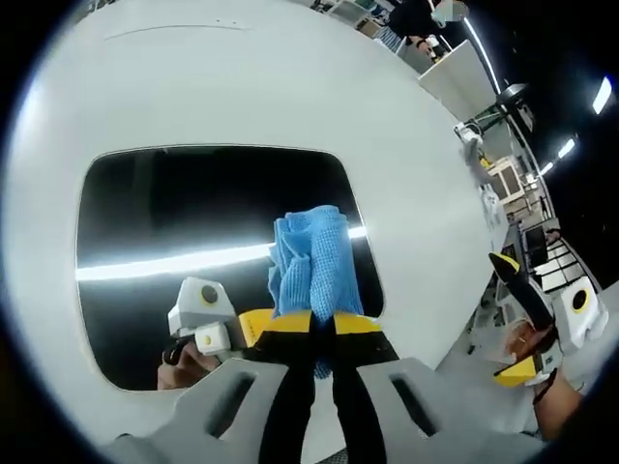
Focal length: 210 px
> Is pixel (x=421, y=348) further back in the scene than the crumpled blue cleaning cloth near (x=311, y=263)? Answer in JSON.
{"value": true}
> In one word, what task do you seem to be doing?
Wiping
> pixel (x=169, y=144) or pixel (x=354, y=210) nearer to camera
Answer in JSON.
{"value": "pixel (x=169, y=144)"}
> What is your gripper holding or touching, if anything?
A blue cloth
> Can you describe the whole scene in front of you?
A gripper with yellow and black parts is over a white surface with a glossy black panel set in it, and a folded blue cloth is at its fingertips. Hands holding similar white, black and yellow devices can be seen at the left and right. In the background there is a cluttered indoor workspace with another person and bright strip lights.
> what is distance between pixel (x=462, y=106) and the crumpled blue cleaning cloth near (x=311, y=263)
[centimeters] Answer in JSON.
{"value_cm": 137.5}
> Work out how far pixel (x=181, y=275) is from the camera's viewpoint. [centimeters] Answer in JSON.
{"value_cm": 9.9}
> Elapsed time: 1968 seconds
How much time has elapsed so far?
1968 seconds
